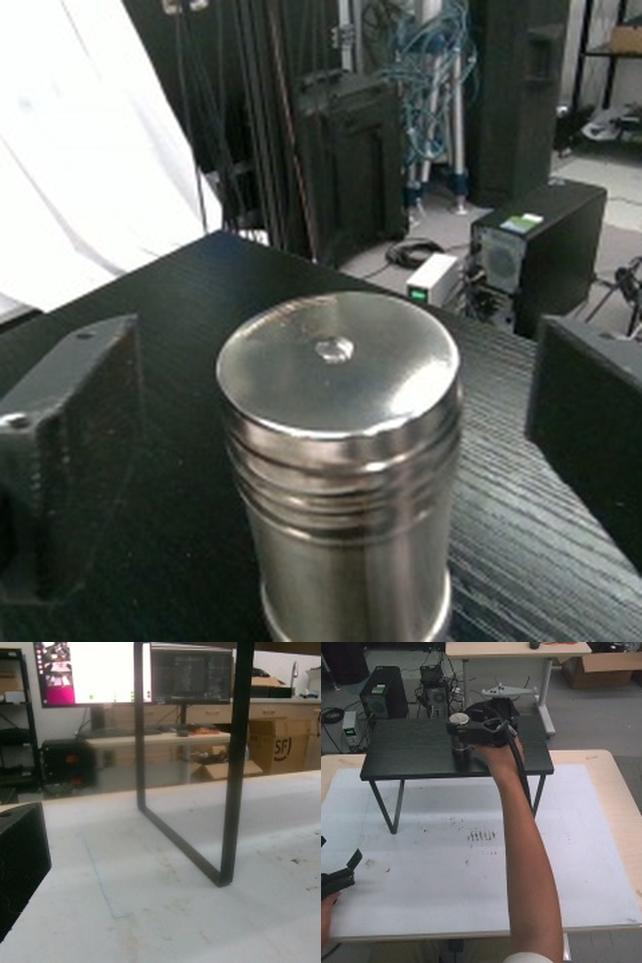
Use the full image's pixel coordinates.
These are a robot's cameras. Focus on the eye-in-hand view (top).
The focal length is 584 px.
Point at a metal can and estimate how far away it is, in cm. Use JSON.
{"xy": [338, 464], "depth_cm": 8.7}
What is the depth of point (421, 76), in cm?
205.9
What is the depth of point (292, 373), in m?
0.10
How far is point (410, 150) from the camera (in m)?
2.16
